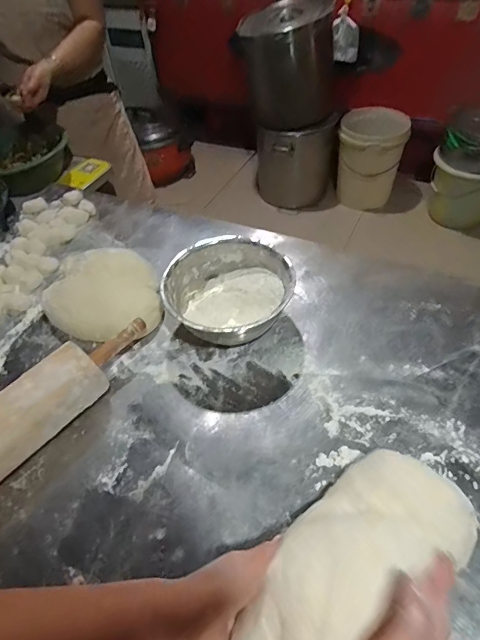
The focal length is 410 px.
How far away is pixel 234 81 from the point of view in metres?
1.558

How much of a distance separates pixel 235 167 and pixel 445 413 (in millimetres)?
1621

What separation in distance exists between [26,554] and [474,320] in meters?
0.626

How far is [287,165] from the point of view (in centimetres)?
158.0

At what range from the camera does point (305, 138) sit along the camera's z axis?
4.875 feet

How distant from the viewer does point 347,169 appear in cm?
157.5

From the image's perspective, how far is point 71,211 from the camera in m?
0.764

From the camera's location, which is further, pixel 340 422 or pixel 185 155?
pixel 185 155

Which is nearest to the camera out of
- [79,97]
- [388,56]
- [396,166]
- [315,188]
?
[79,97]

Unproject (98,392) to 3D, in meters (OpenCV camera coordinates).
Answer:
(-0.179, 0.092, 0.514)

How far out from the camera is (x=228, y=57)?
1479 millimetres

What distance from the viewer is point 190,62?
1.482 metres

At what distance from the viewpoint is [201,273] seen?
0.637 metres

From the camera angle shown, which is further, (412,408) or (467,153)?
(467,153)

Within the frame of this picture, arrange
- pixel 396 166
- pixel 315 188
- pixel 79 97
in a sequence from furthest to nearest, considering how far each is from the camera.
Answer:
pixel 315 188, pixel 396 166, pixel 79 97

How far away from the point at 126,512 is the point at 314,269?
442mm

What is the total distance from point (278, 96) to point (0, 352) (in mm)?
1283

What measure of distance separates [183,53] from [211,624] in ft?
5.476

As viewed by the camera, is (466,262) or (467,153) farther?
(466,262)

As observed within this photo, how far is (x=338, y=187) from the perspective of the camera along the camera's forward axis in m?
1.670

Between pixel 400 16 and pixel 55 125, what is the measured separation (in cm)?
105.7

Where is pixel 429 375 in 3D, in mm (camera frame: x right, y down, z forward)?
(251, 73, 539)

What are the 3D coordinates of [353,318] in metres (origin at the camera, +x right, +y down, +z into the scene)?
(0.170, -0.002, 0.606)
